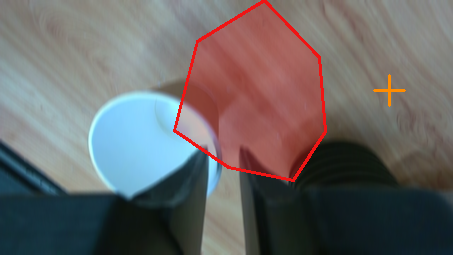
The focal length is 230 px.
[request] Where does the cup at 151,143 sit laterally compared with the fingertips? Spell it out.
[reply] Left by sixty-four millimetres
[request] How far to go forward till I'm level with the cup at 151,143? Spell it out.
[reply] Thirty-six millimetres
